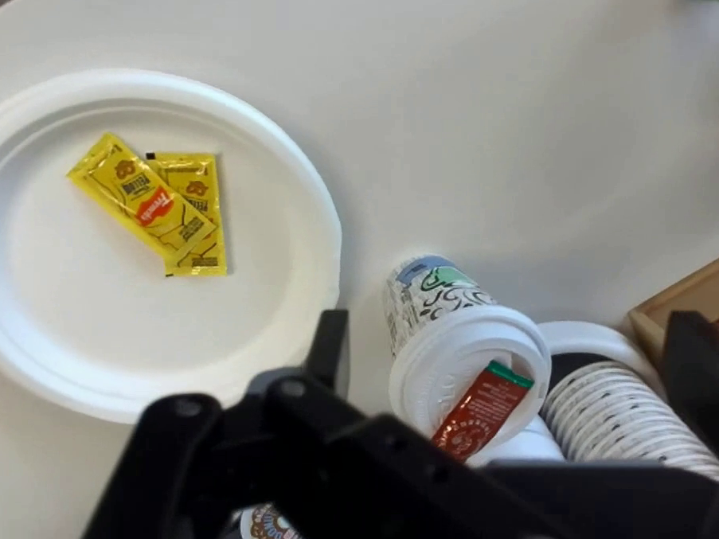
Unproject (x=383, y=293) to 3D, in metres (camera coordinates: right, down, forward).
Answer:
(0.017, 0.017, 0.405)

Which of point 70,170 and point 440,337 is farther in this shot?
point 70,170

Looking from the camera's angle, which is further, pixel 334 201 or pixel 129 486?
pixel 334 201

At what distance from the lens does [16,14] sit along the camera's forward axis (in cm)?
30.7

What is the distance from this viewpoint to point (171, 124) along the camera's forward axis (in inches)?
13.34

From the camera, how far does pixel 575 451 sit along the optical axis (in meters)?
0.408

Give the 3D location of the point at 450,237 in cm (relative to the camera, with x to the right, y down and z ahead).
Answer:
(6.3, -2.2, 40.3)

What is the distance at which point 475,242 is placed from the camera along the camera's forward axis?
1.339 feet

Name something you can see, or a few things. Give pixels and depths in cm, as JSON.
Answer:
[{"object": "red sachet", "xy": [482, 414], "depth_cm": 31.1}, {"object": "lidded paper cup", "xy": [431, 302], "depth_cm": 32.6}]

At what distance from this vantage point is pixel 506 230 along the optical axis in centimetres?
40.9

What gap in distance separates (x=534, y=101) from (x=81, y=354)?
336 millimetres

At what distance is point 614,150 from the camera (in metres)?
0.396

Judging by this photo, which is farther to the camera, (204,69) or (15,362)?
(15,362)

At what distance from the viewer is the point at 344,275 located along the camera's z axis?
0.401 metres

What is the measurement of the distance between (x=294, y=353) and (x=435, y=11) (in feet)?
0.767

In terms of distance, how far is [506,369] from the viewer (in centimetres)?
30.1

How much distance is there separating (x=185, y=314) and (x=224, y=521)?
0.966ft

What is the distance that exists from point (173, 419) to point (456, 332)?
0.667 feet
